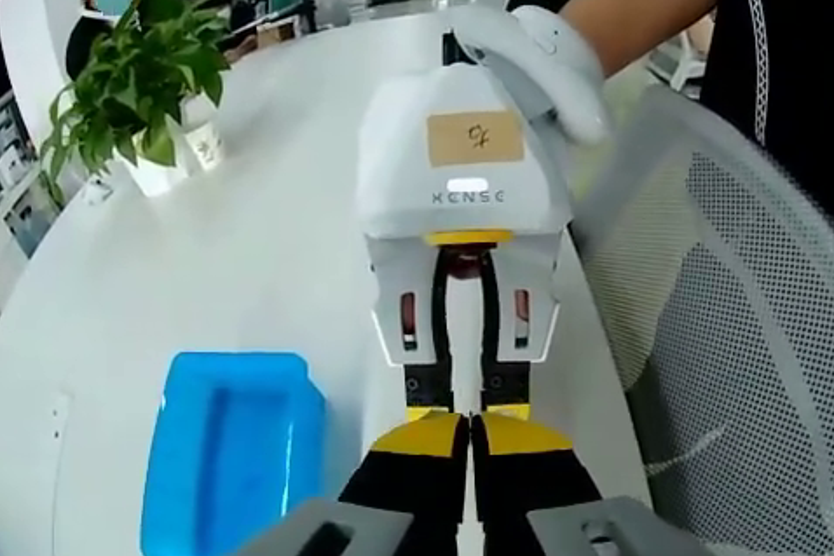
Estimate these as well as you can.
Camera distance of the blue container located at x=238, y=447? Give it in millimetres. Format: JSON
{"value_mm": 204}
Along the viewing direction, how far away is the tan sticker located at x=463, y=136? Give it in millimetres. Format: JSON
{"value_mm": 95}
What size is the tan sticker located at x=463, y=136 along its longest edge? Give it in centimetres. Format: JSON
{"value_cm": 2.5}
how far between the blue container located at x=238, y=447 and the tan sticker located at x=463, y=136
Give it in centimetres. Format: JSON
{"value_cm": 26.8}
